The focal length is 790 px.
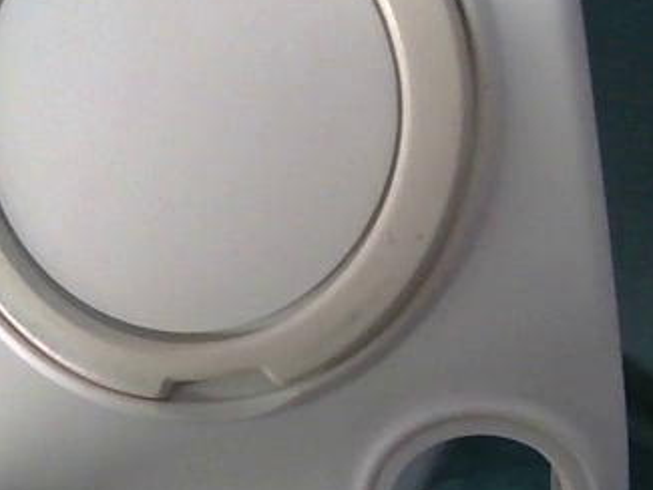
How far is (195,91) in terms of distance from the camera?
0.248 feet

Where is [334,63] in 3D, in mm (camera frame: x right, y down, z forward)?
(1, -17, 75)

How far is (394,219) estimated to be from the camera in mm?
75

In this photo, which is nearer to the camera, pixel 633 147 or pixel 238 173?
pixel 238 173

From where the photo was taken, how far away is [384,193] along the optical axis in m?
0.08

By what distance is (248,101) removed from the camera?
0.08 m

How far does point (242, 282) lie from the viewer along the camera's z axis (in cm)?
7.7

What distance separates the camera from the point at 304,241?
0.08 meters

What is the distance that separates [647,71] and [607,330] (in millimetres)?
137

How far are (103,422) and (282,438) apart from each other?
0.02m

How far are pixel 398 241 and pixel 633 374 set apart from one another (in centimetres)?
13.1

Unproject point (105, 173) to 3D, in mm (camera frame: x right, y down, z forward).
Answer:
(-22, -7, 76)

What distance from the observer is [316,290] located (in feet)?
0.25

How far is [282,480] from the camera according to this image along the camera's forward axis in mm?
79

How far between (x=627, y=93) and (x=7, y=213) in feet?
0.54

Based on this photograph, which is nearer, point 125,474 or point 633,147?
point 125,474

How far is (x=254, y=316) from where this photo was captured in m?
0.08

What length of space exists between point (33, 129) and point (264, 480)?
0.138 feet

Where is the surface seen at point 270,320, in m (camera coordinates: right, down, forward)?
(-0.006, 0.007, 0.077)

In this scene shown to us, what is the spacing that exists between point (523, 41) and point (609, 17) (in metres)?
0.14
